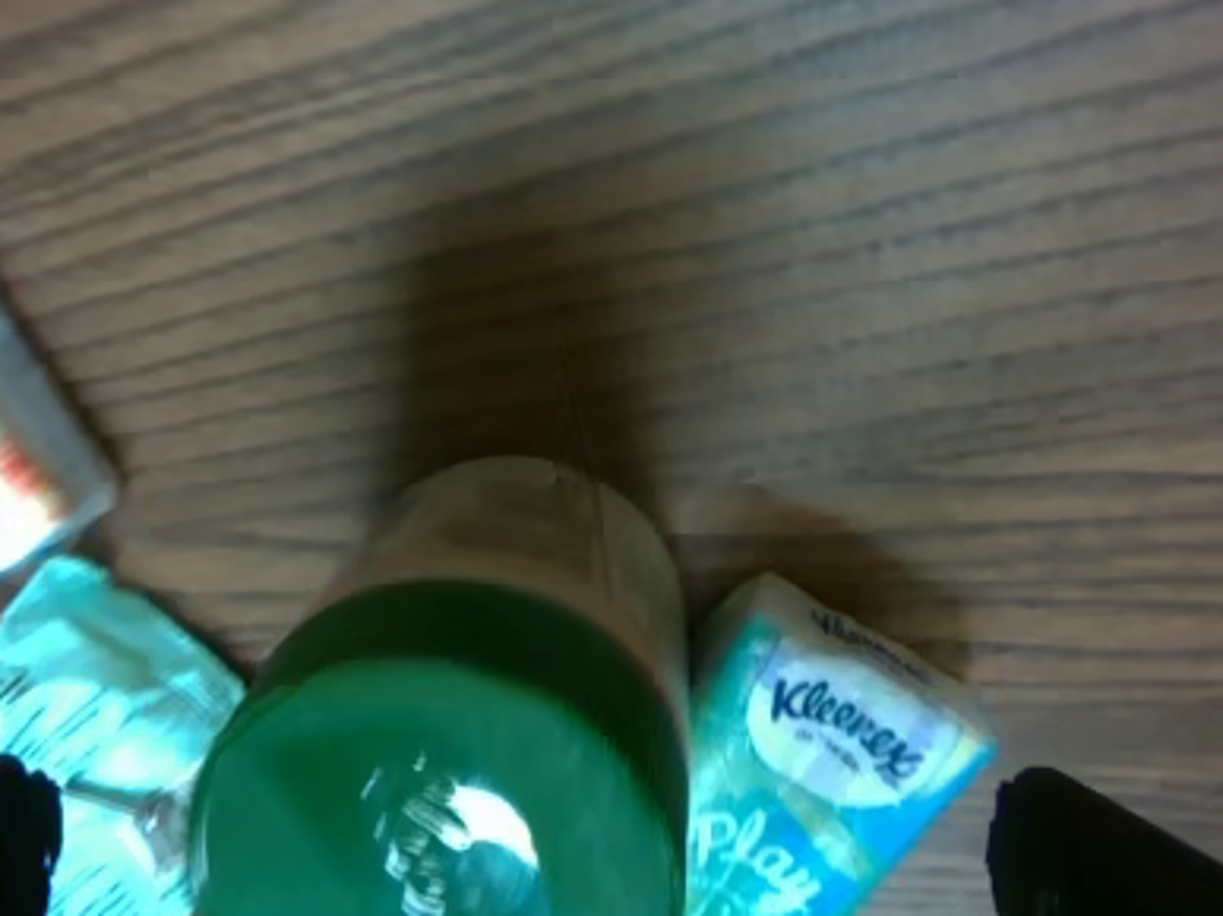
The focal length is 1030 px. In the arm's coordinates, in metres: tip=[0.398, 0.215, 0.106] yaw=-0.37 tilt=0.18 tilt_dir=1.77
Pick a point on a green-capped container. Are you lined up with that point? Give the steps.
Green-capped container: pixel (437, 844)
Where the gripper would land: (571, 643)
Error right in the image ≈ -0.015 m
Error up in the image ≈ -0.022 m
Image right, in the arm's axes = (cos(yaw), sin(yaw)) = (cos(-0.37), sin(-0.37)) = (0.932, -0.362)
Image up, in the arm's axes = (-sin(yaw), cos(yaw)) = (0.362, 0.932)
Move = error right · image right + error up · image up = -0.015 · (0.932, -0.362) + (-0.022) · (0.362, 0.932) = (-0.022, -0.015) m
New position = tip + move = (0.398, 0.215) + (-0.022, -0.015) = (0.376, 0.200) m
Distance to move = √((-0.022)² + (-0.015)²) = 0.027 m
Lined up (within 0.02 m)? 0.027 ≥ 0.02, so no
